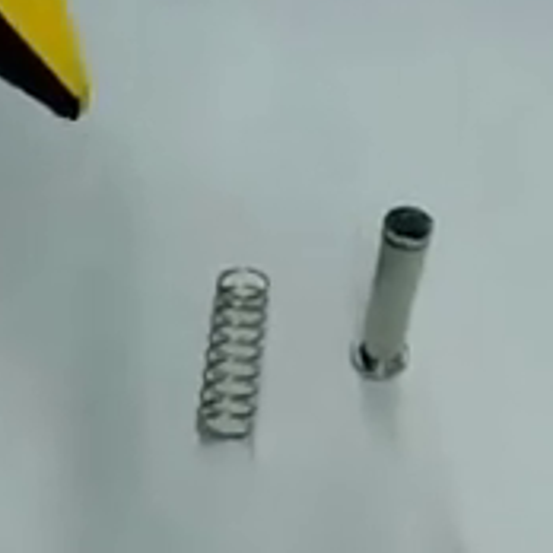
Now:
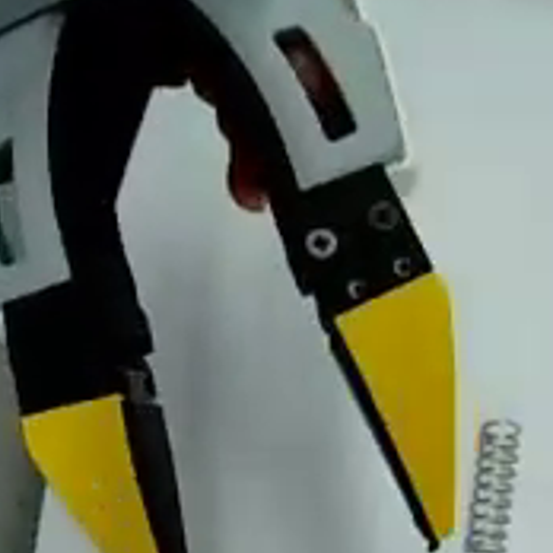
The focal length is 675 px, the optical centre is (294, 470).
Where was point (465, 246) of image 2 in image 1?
[216, 112]
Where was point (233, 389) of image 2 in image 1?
out of view
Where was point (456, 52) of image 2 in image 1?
out of view
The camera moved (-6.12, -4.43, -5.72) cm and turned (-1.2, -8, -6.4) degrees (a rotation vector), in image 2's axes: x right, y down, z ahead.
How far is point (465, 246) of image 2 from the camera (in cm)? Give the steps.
Match in image 1: (216, 112)
Lens distortion: too large to triangulate
Estimated depth ≈ 29.7 cm
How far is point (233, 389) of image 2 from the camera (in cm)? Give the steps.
Match in image 1: out of view, so can't triangulate
Estimated depth ≈ 27.6 cm
